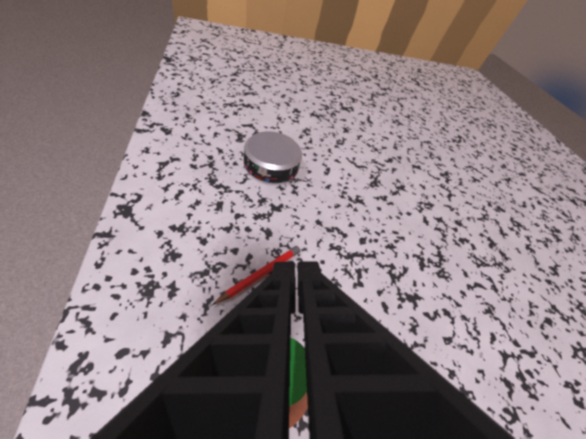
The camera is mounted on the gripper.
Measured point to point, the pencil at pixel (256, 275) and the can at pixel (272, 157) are 16.8 centimetres apart.
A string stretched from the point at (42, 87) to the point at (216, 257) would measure 236.2 centimetres.
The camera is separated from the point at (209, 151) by 39.3 centimetres.
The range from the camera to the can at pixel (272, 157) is 35.8 centimetres.
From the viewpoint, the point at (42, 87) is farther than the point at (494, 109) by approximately 103.1 centimetres.
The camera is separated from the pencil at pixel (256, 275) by 27.7 centimetres.
